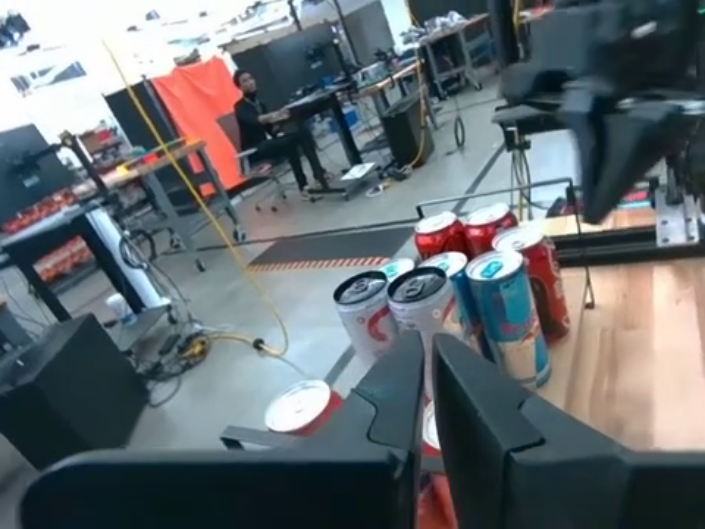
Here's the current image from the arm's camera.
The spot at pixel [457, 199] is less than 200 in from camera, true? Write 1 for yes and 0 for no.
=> 1
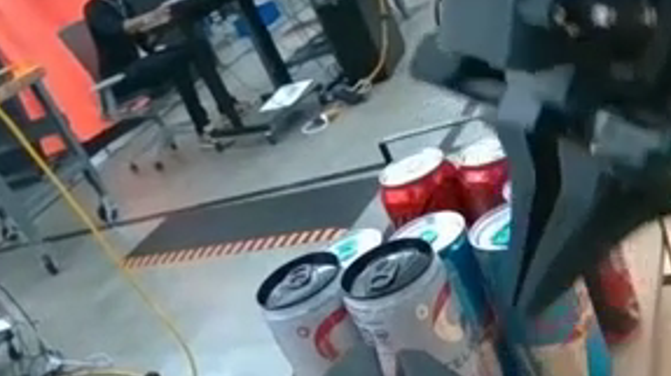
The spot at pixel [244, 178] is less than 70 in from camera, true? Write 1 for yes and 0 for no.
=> 0
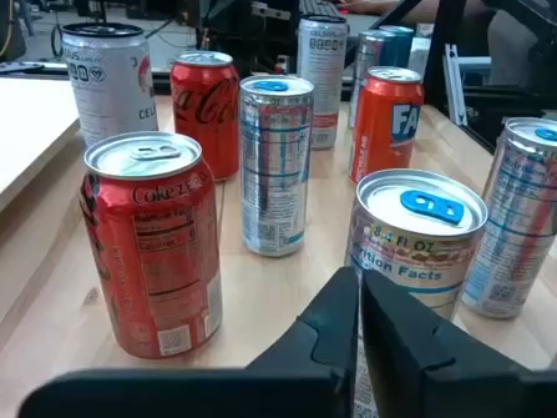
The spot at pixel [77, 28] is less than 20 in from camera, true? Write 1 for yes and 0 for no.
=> 1
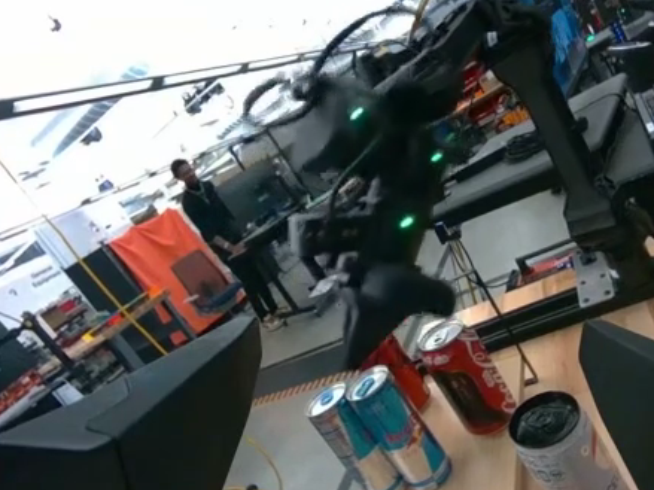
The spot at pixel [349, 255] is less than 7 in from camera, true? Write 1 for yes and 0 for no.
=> 0
